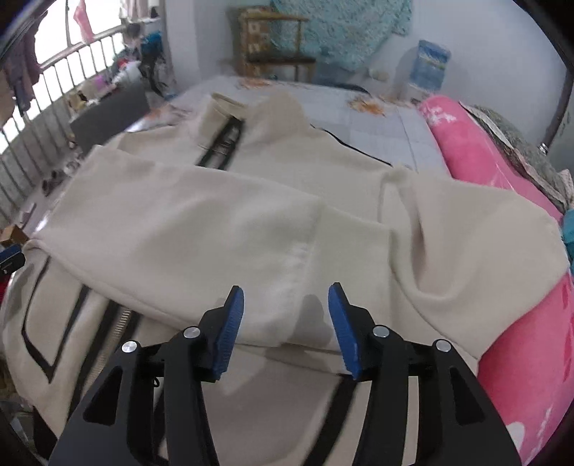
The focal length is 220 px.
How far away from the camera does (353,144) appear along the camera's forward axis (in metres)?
0.28

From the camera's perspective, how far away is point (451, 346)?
0.06m

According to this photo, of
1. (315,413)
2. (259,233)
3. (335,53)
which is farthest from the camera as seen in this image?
(335,53)

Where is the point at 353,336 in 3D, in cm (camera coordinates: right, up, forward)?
(2.7, -3.9, 7.7)

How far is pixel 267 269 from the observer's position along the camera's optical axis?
152 mm

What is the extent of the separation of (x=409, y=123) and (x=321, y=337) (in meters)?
0.42

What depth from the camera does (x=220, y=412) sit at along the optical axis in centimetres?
10.7

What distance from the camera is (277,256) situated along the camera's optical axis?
157 mm

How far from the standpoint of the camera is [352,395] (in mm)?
116

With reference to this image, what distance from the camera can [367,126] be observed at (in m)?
0.33

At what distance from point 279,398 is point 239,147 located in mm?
263

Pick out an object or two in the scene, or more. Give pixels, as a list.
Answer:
- pink blanket (502, 161)

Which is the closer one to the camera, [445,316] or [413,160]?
[445,316]

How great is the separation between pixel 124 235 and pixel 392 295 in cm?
23.2

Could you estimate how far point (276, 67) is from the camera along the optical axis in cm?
141.7

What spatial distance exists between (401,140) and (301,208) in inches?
9.79

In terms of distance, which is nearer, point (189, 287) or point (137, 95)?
point (189, 287)

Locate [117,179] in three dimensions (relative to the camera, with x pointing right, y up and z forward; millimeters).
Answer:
(-218, 76, 222)
